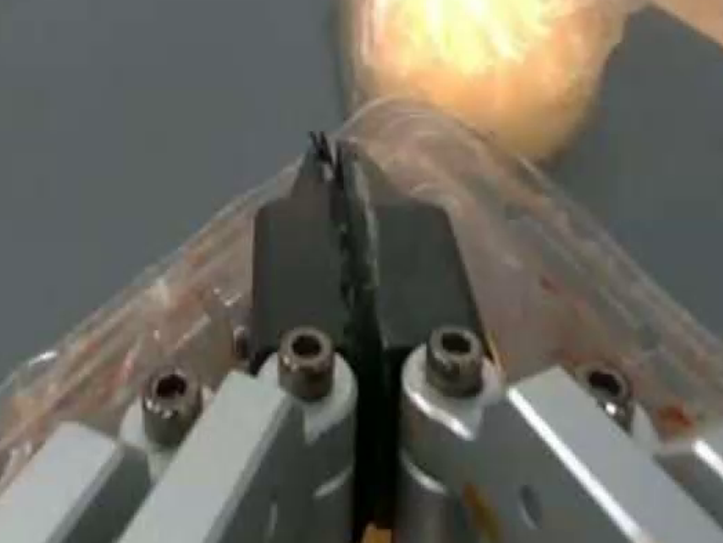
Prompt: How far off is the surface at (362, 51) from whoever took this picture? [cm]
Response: 20.0 cm.

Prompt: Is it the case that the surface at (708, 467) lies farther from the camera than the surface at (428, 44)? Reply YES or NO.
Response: NO.

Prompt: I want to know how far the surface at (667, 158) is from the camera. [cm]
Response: 22.4 cm.

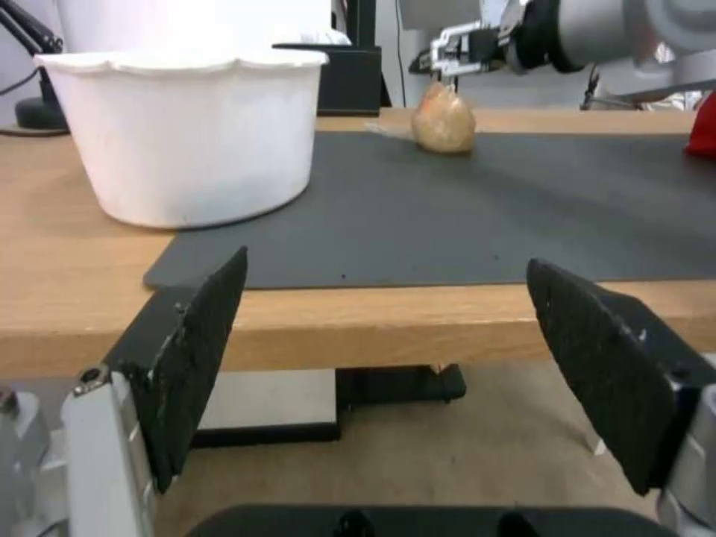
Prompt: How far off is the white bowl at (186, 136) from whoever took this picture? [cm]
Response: 25.4 cm.

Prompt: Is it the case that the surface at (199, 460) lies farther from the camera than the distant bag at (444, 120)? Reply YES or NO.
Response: YES.

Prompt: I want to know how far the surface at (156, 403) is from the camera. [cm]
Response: 7.9 cm.

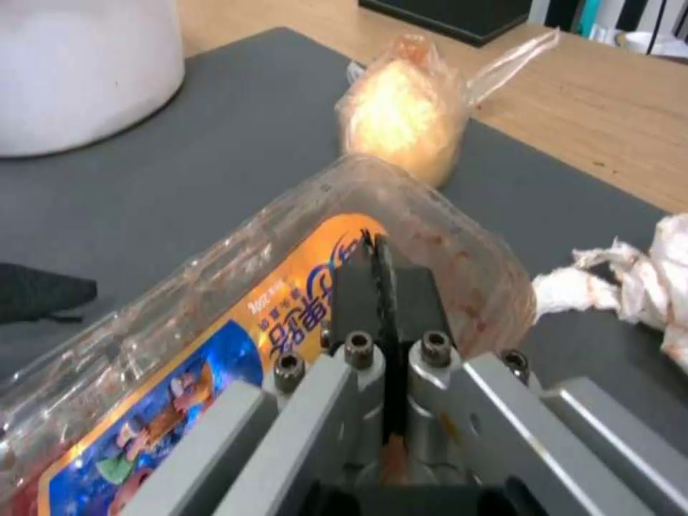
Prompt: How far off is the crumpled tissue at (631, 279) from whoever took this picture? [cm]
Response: 16.7 cm.

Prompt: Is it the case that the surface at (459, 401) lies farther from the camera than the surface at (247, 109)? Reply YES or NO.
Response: NO.

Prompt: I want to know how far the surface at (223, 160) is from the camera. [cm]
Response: 27.1 cm.

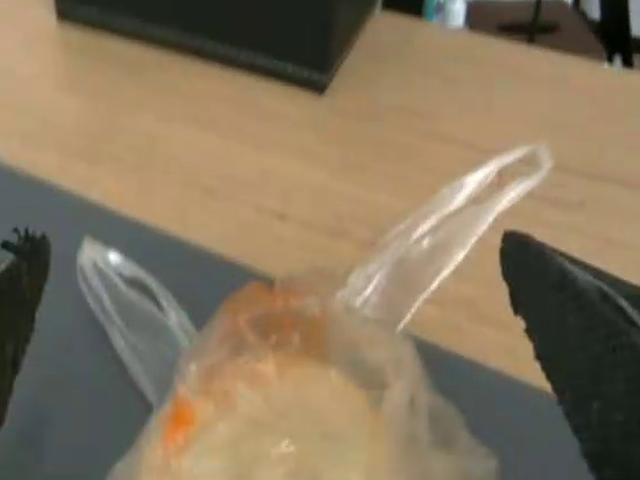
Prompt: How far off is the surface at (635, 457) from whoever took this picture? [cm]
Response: 9.4 cm.

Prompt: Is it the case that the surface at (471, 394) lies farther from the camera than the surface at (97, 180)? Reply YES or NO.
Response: NO.

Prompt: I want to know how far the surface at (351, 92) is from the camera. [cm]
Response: 34.9 cm.

